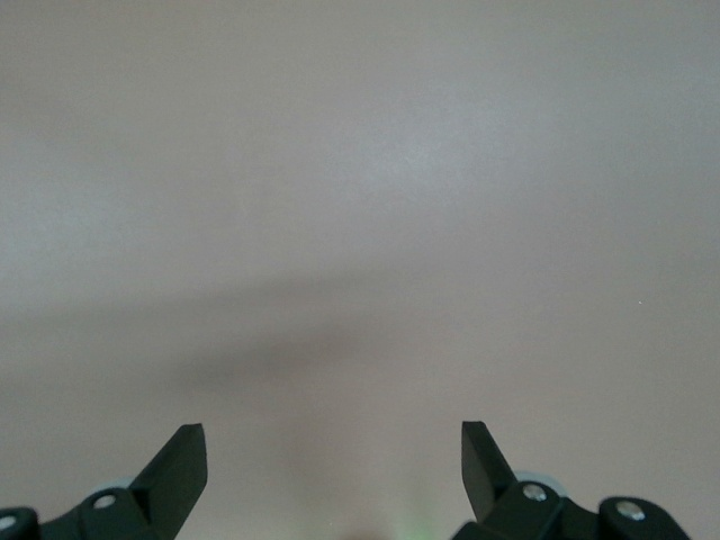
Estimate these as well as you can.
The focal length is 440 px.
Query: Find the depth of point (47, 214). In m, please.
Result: 0.651 m.
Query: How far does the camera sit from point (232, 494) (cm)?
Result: 71.7 cm.
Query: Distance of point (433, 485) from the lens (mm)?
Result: 717 mm.
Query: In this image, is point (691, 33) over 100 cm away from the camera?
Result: No.
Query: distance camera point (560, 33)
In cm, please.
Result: 61.2 cm.
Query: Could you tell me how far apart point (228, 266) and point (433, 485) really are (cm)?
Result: 48.8 cm.
